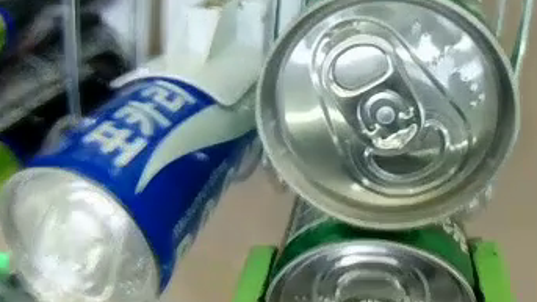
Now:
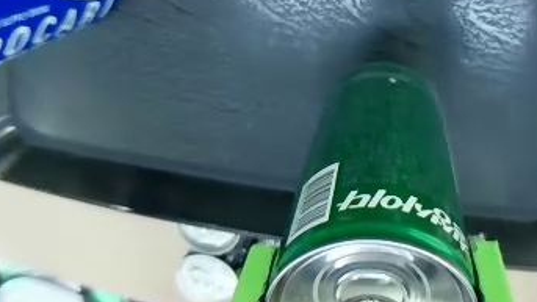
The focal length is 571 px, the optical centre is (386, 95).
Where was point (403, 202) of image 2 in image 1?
moved
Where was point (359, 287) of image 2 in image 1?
moved
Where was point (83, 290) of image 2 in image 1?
out of view
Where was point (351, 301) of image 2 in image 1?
moved
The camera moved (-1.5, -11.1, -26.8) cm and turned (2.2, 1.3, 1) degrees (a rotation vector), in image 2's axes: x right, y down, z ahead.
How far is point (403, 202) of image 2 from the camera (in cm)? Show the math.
Match in image 1: it moved, so can't triangulate
Depth by eye ≈ 12.7 cm
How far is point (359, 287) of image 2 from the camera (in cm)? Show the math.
Match in image 1: it moved, so can't triangulate
Depth by eye ≈ 11.2 cm
